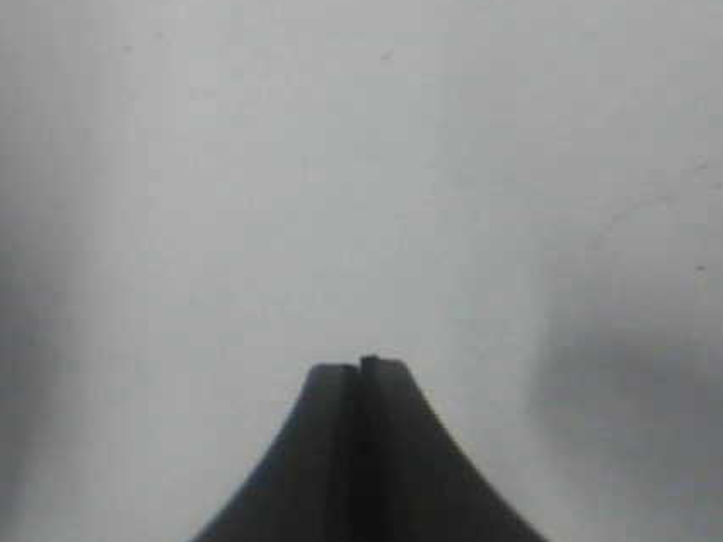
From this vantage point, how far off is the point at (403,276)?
around 19.3 cm
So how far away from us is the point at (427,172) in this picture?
around 19.3 cm
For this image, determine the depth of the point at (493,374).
around 18.3 cm
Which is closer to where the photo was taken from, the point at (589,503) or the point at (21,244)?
the point at (589,503)
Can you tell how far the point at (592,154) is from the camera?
around 17.6 cm
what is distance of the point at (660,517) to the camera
around 16.7 cm
